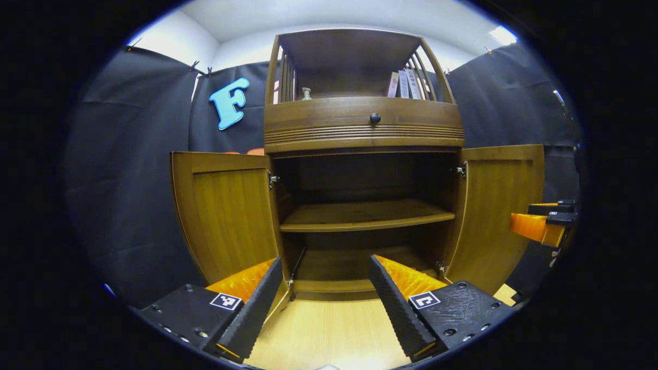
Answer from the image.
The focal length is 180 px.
Find the depth of pixel (x=372, y=74). I need it in cm. Number only.
=> 66.1
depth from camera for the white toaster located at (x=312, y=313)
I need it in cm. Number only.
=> No white toaster in this image.
Where in the image can you see a brown wooden shoe cabinet?
=> (x=364, y=128)
For this image, is the camera closer to pixel (x=423, y=178) or not, when compared with the inner shelf located at (x=364, y=216)?
=> No.
Find the depth of pixel (x=377, y=209). I need it in cm. Number only.
=> 57.4
